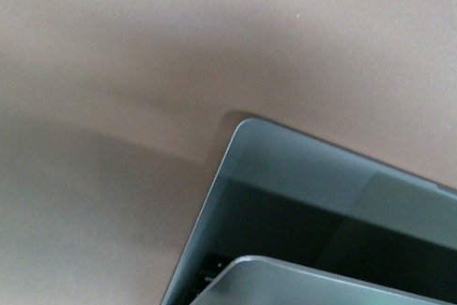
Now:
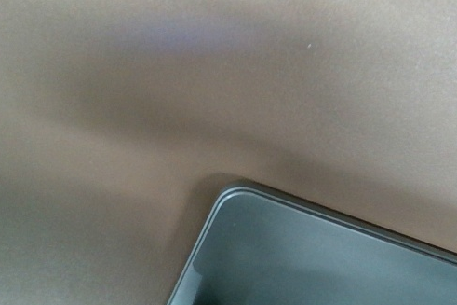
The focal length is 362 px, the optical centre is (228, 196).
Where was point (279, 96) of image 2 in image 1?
[277, 50]
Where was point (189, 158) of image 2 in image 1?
[214, 100]
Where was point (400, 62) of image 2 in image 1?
[364, 21]
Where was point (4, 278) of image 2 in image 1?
[77, 202]
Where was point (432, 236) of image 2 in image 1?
[401, 159]
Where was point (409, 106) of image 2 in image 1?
[373, 54]
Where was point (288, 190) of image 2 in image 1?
[287, 123]
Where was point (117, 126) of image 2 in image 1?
[163, 77]
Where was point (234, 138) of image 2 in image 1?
[246, 83]
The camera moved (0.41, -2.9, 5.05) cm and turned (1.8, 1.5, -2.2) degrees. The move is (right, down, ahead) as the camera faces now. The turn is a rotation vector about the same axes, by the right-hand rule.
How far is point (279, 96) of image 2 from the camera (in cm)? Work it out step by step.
Same point in image 1: (277, 50)
Lens distortion: small
With the camera's turn undone = (277, 50) rotated by (-1.8, -1.5, 2.2) degrees = (272, 65)
Disparity in y = 65 - 96 = -31 px
Pixels from centre = 65 - 196 = -131 px
Depth = (focal length × move down - pixels from centre × move ahead) / disparity = (362 × (-2.9) - (-131) × 5.05) / (-31) = (-1049.8 - (-661.55)) / (-31) = -388.25 / (-31) = 12.5 cm
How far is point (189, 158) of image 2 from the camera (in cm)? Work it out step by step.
Same point in image 1: (214, 100)
Lens distortion: small
With the camera's turn undone = (214, 100) rotated by (-1.8, -1.5, 2.2) degrees = (208, 111)
Disparity in y = 111 - 158 = -47 px
Pixels from centre = 111 - 196 = -85 px
Depth = (focal length × move down - pixels from centre × move ahead) / disparity = (362 × (-2.9) - (-85) × 5.05) / (-47) = (-1049.8 - (-429.25)) / (-47) = -620.55 / (-47) = 13.2 cm
